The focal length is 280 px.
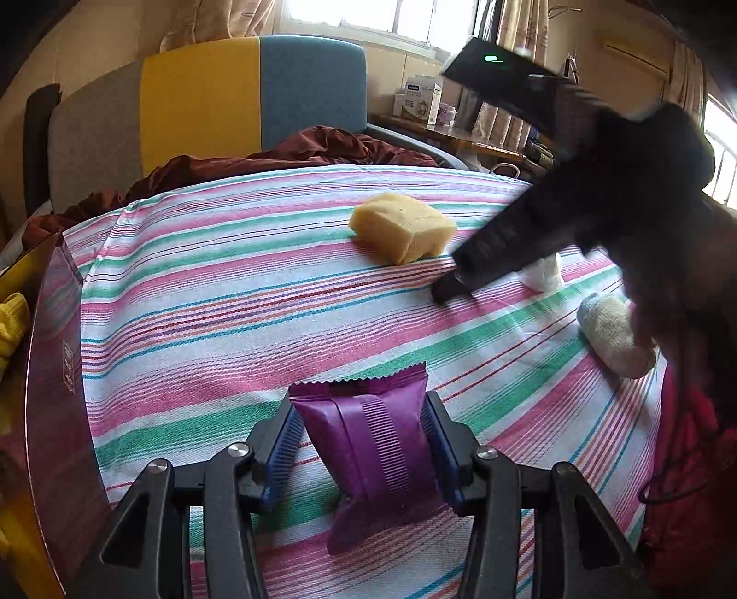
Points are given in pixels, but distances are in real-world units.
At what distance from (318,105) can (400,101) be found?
1.779 feet

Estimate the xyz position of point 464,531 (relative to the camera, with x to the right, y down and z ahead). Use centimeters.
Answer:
(4.1, 8.4, 8.5)

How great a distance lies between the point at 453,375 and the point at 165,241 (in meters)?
0.247

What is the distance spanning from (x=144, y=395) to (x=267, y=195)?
24.5 cm

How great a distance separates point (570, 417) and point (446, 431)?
0.355ft

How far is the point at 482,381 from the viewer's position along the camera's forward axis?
14.3 cm

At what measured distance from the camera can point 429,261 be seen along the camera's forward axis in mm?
221

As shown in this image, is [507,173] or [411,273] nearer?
[411,273]

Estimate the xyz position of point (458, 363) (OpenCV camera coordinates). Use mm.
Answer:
(54, 23, 150)

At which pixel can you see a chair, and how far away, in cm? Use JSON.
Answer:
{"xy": [230, 101], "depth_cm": 56.7}

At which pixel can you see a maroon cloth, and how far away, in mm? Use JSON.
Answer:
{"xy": [295, 152], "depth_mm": 457}

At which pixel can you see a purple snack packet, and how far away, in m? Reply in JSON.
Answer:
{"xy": [373, 442], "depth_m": 0.081}

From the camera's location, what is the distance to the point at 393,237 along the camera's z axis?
0.656 ft

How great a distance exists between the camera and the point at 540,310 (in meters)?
0.198

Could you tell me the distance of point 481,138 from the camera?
1.120 meters

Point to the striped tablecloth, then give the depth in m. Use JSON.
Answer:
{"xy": [207, 322], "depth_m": 0.145}

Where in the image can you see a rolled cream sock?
(612, 332)

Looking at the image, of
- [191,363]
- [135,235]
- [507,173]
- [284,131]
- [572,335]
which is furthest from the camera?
[507,173]

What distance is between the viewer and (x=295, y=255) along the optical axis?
0.659 ft

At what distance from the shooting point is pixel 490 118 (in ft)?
3.784

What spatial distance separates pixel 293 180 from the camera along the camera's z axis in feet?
1.030

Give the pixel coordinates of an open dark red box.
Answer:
(50, 368)

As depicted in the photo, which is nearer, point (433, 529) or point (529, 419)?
point (433, 529)
